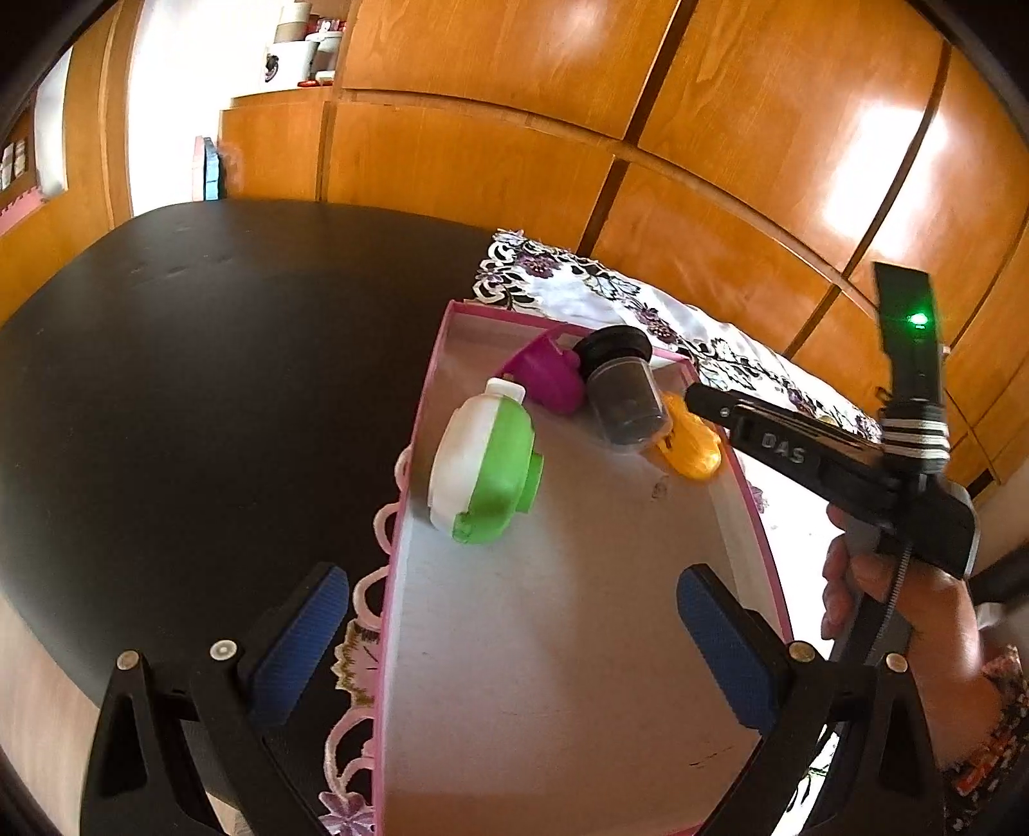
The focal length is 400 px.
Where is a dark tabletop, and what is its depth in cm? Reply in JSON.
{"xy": [193, 386], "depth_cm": 19.3}
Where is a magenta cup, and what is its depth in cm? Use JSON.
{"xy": [547, 379], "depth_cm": 22.8}
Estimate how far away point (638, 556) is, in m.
0.194
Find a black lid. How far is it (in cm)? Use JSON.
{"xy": [614, 344], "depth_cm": 22.7}
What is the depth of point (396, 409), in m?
0.220
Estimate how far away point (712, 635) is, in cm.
8.2
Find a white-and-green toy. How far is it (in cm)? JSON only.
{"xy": [483, 469], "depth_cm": 14.3}
